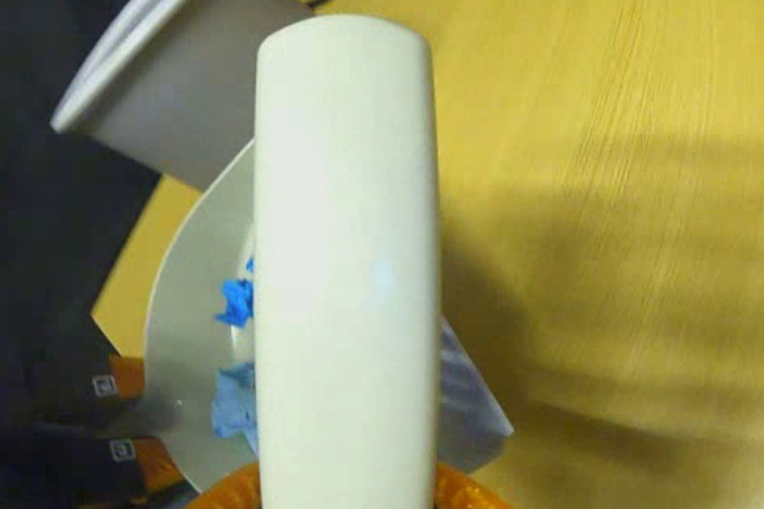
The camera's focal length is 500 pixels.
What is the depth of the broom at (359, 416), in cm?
9.5
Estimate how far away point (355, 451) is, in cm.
8.9
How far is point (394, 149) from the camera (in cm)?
9.0
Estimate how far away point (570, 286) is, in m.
0.264
